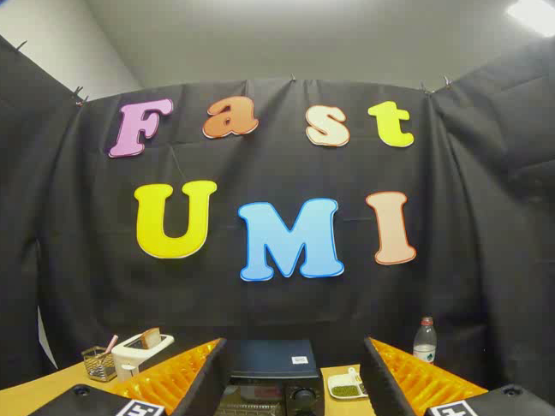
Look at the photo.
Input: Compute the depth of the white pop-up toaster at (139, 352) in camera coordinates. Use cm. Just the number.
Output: 51.9
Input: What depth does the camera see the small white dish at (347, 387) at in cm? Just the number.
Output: 56.1
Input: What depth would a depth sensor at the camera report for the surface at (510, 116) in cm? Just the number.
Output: 73.1
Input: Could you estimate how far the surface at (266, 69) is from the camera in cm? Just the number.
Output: 198.1
